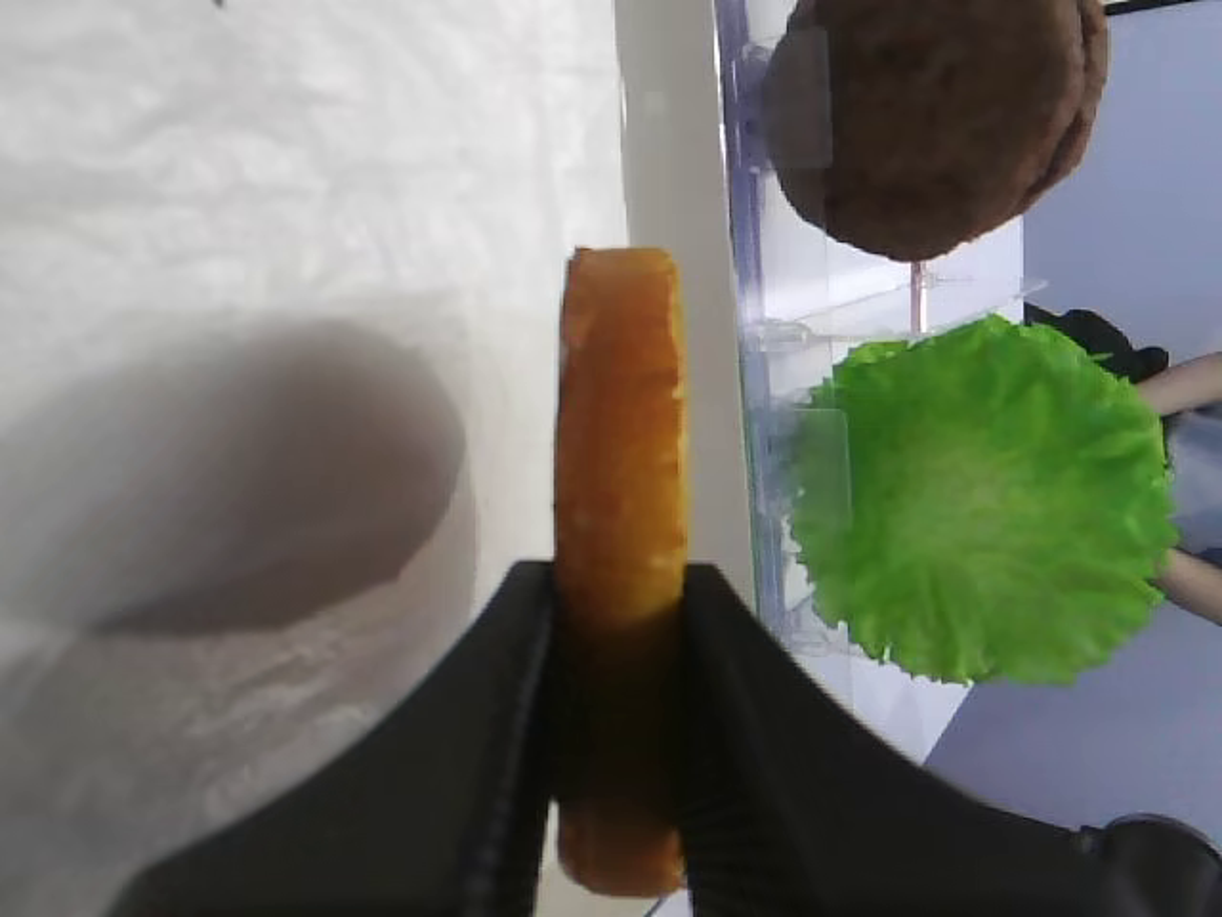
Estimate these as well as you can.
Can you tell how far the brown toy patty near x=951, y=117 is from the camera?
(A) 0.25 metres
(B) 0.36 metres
A
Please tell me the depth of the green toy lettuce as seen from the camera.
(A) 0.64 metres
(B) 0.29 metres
B
